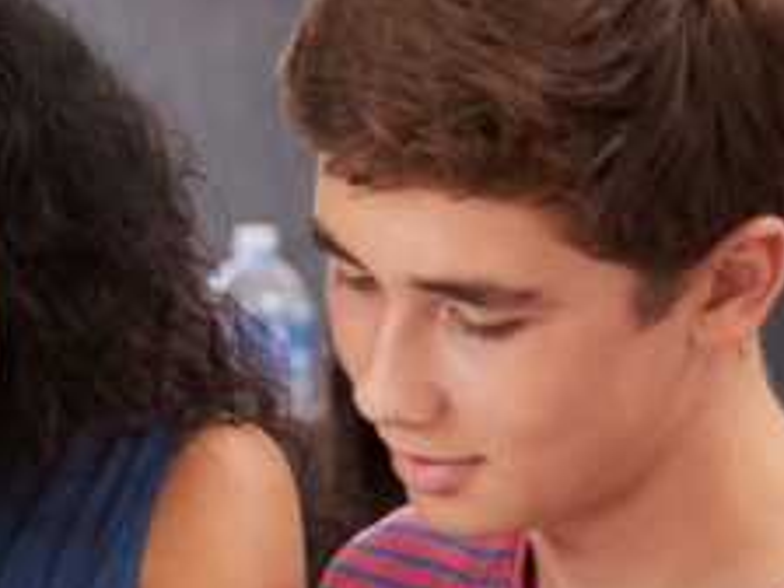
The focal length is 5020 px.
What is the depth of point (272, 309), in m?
4.469
